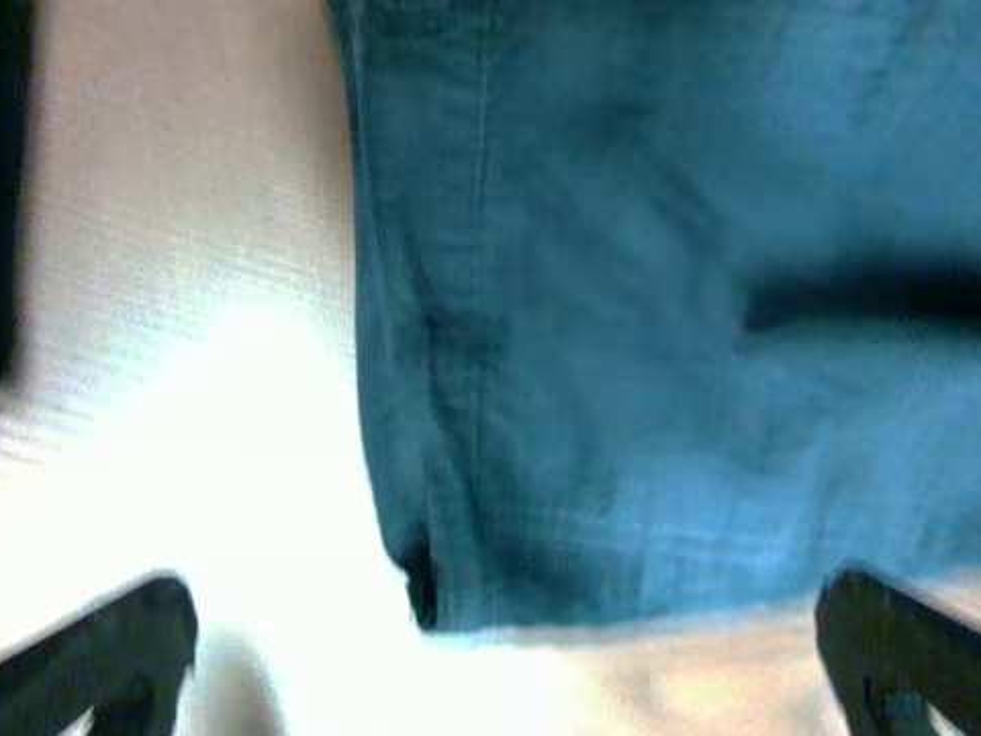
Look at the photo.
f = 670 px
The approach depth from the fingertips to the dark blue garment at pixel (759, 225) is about 181 millimetres.
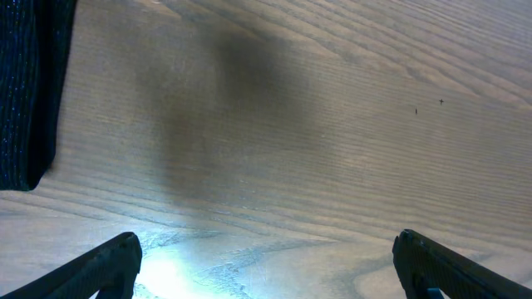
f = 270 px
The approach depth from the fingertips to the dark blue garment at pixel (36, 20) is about 139 millimetres.
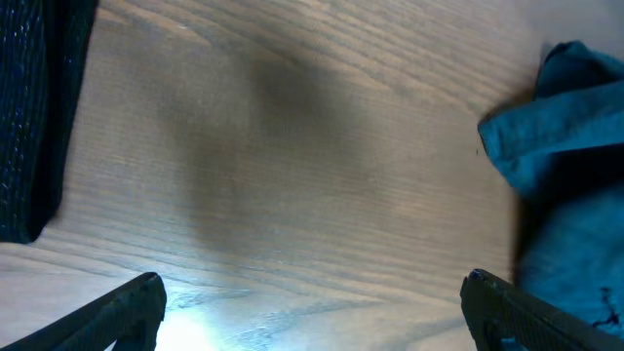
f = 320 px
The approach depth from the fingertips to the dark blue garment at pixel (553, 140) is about 199 millimetres.
